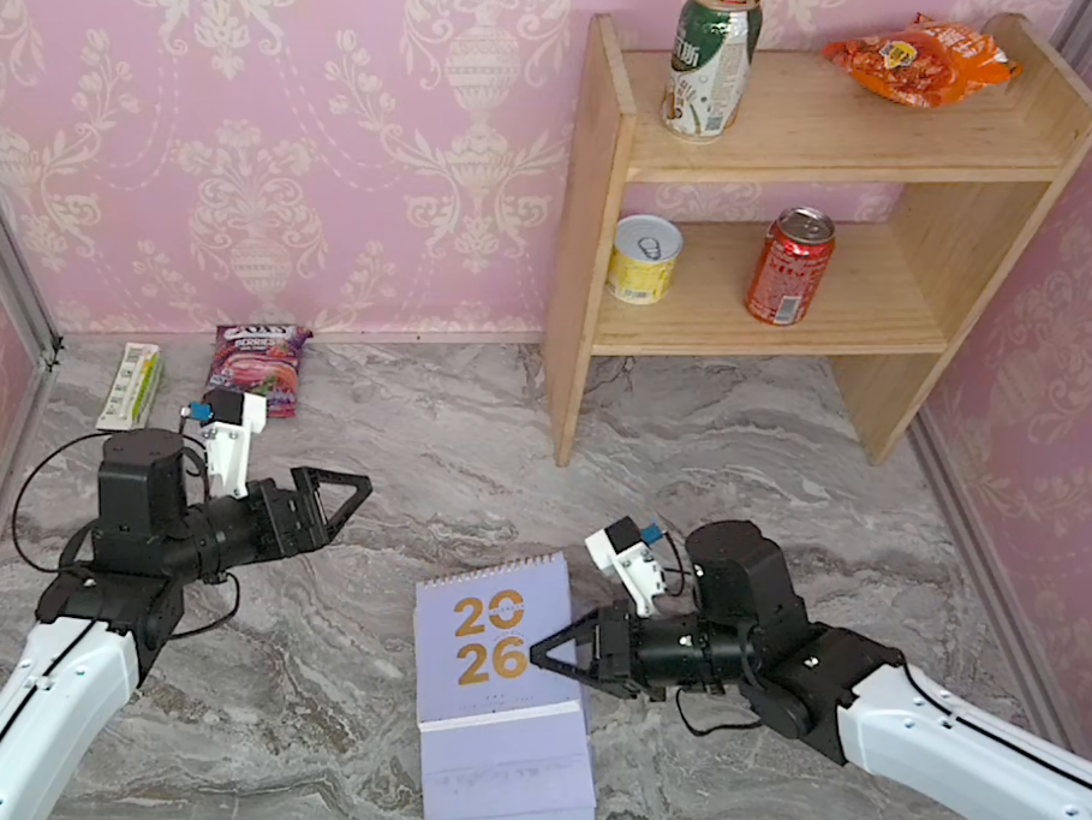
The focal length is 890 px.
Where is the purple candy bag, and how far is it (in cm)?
(274, 374), 114.7 cm
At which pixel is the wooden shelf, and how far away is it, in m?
(711, 316), 0.956 m
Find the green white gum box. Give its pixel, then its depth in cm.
(126, 404), 110.4 cm
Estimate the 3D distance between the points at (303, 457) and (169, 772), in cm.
39.8
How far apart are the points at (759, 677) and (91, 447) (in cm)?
82.5
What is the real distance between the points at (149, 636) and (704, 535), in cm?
41.2
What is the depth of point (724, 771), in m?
0.866
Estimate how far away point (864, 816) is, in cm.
83.8
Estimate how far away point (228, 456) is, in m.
0.735
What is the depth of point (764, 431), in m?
1.127
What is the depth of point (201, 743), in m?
0.885
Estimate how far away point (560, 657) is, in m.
0.762
